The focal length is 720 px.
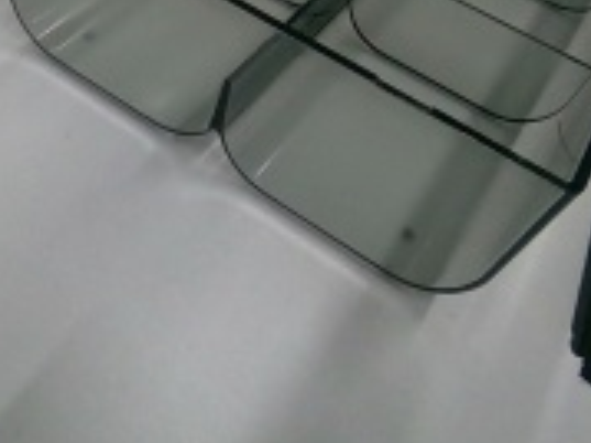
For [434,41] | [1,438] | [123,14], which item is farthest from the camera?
[434,41]

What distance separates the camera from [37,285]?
0.445 ft

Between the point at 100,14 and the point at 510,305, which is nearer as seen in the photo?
the point at 100,14

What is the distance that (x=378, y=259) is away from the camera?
0.157 m

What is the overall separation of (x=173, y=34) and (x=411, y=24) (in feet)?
0.298

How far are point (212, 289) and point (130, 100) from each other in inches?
1.93

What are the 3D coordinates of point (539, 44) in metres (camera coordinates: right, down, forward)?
(0.067, -0.050, 0.212)

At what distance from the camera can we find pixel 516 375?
15.5 cm

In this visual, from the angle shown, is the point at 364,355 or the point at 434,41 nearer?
the point at 364,355

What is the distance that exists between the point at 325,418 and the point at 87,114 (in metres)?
0.085

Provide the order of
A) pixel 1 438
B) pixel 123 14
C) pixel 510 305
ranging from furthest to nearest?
pixel 510 305
pixel 123 14
pixel 1 438

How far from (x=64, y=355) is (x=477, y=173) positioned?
79 mm

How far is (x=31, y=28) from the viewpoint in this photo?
6.27 inches

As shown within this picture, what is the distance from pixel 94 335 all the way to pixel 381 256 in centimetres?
6.1

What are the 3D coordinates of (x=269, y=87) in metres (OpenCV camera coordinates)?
(-0.005, -0.025, 0.135)

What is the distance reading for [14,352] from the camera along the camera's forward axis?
127mm

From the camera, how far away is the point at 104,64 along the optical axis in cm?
15.7

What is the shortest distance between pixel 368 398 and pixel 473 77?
98mm

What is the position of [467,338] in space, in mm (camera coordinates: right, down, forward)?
(34, 23, 157)

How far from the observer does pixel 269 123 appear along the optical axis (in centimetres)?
14.2

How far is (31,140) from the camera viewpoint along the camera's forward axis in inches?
6.06

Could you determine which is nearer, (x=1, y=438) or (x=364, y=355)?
(x=1, y=438)

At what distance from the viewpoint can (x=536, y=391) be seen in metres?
0.154
